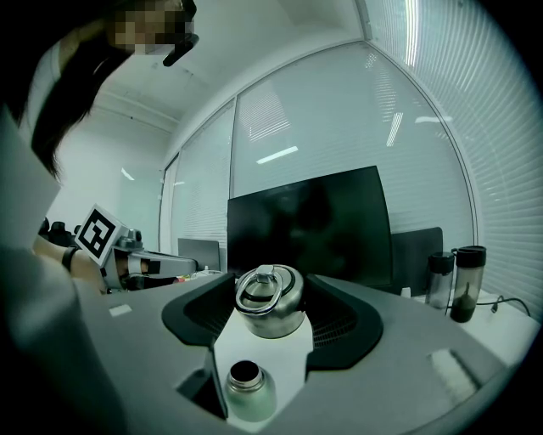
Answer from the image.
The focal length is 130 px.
camera distance difference point [204, 217] vs point [374, 198] (centimetres): 67.1
depth to point [372, 200] (centimetres): 30.4
point [249, 171] z-depth (centimetres): 76.6
Euclidean distance point [204, 217] to point [249, 171] (centimetres): 54.7
Euclidean distance point [184, 138] to point [374, 198] (centimetres): 238.8
range to point [181, 226] (centimetres): 123.9
